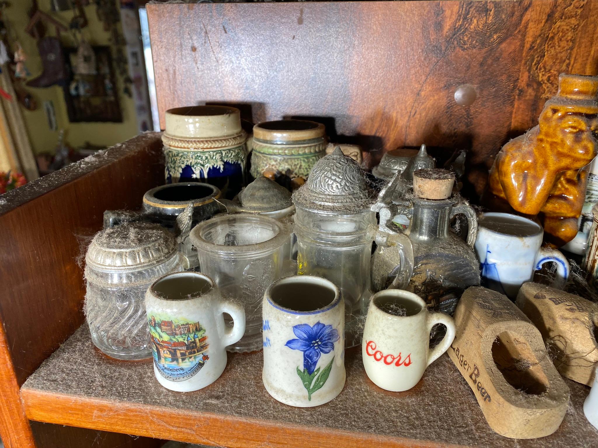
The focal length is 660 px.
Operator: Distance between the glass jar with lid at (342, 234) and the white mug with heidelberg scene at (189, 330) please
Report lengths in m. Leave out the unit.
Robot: 0.077
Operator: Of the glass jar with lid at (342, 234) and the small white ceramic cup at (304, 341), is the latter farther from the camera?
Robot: No
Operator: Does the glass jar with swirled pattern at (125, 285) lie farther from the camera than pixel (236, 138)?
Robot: No
